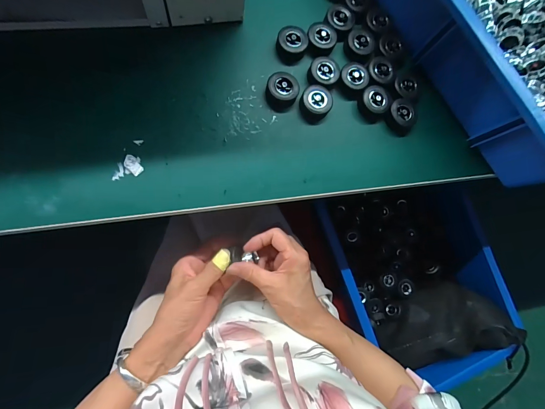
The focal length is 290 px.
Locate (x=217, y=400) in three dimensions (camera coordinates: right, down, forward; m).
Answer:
(-0.054, 0.191, 0.282)

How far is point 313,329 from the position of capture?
0.35 metres

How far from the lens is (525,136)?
0.30 meters

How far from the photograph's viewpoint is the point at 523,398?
112.5cm

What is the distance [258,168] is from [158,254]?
0.27 meters

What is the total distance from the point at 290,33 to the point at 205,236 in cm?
31.7

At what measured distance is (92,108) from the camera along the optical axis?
0.31 metres

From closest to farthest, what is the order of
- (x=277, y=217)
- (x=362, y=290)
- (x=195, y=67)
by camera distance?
(x=195, y=67) < (x=277, y=217) < (x=362, y=290)

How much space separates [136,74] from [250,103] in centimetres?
14.4

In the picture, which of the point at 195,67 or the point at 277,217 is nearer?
the point at 195,67

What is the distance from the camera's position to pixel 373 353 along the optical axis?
37.1 centimetres

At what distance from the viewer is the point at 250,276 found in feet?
1.18

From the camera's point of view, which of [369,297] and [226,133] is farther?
[369,297]

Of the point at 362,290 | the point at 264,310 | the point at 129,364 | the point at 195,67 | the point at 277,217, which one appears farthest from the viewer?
the point at 362,290

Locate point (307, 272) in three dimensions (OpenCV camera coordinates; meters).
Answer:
(0.043, 0.084, 0.355)

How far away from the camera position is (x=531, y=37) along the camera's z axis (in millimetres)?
327

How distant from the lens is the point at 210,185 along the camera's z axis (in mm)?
320

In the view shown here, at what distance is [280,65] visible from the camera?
355mm

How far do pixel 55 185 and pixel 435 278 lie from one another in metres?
0.65

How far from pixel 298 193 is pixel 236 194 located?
0.236ft

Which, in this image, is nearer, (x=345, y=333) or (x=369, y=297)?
(x=345, y=333)

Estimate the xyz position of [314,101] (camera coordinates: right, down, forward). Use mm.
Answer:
(49, -121, 341)

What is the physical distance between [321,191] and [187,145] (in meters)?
0.16
